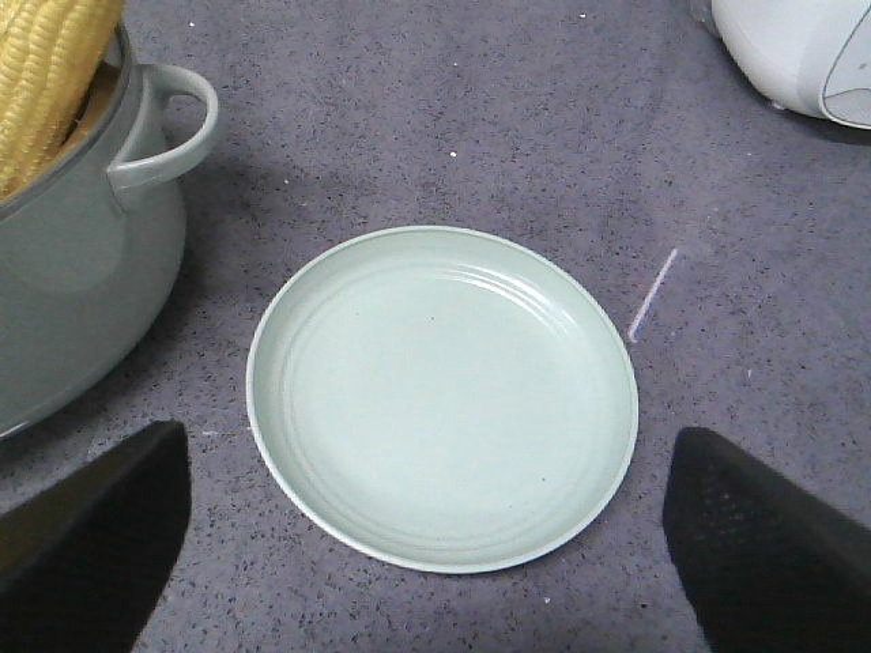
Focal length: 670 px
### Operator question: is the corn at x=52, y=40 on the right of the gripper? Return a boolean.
false

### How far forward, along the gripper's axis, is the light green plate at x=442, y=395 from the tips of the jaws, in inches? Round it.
around 9 in

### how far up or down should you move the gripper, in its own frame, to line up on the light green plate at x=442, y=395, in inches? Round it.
4 in down

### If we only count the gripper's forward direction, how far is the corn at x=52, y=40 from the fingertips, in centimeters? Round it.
around 19 cm

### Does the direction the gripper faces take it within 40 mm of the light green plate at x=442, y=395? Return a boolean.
false

